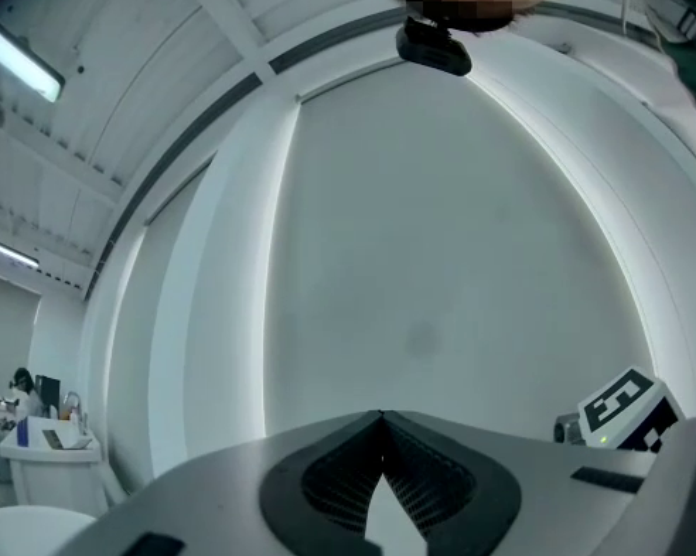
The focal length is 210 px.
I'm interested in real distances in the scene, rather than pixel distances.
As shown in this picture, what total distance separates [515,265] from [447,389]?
23.7cm

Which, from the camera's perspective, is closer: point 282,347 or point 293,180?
point 282,347

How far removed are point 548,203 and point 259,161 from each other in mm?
811

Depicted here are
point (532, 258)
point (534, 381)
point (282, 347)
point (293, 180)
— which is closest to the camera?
point (534, 381)

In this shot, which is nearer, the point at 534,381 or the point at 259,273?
the point at 534,381

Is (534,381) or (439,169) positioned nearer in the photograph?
(534,381)

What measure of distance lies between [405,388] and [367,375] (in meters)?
0.070

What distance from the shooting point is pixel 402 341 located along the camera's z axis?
1.090 feet

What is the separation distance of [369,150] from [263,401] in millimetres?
710

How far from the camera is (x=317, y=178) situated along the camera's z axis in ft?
2.080

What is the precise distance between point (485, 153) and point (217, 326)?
70.4 cm

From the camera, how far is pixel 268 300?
1.688 ft

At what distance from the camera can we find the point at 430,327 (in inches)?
12.60

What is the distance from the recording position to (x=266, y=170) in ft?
2.268

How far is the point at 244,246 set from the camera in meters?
0.522

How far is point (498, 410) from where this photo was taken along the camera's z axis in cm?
22.3

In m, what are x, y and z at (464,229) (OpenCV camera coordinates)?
(0.214, -0.095, 0.362)

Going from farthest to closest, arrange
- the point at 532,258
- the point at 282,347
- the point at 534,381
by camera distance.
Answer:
1. the point at 282,347
2. the point at 532,258
3. the point at 534,381

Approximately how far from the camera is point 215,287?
0.422m

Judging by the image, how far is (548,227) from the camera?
0.953 ft

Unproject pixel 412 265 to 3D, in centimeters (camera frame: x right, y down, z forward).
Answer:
(11.7, -2.5, 38.0)

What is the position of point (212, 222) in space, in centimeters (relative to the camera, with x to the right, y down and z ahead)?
(-31.4, -13.3, 46.4)

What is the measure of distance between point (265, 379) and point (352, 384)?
0.712ft
